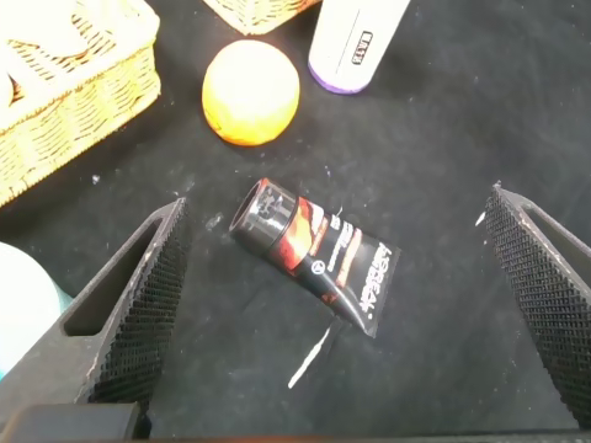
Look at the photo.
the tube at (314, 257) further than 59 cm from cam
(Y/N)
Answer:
N.
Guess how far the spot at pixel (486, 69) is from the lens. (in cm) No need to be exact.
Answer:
Roughly 44 cm.
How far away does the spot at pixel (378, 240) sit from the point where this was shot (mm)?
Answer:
Roughly 308 mm.
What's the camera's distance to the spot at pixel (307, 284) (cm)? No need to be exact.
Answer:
Roughly 28 cm.
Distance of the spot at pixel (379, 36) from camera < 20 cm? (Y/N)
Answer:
N.
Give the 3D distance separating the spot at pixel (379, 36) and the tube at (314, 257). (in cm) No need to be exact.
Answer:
Roughly 19 cm.
